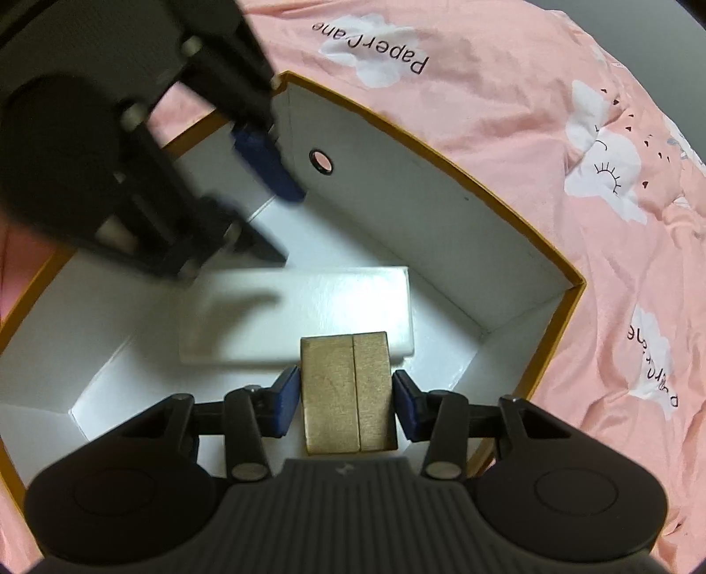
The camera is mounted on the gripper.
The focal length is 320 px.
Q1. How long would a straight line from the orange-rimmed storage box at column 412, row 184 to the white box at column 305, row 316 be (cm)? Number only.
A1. 10.3

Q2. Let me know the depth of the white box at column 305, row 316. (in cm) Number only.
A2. 20.2

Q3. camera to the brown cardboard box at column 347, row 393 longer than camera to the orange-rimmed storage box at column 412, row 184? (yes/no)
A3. no

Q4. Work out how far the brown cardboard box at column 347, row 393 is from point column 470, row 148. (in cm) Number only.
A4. 25.3

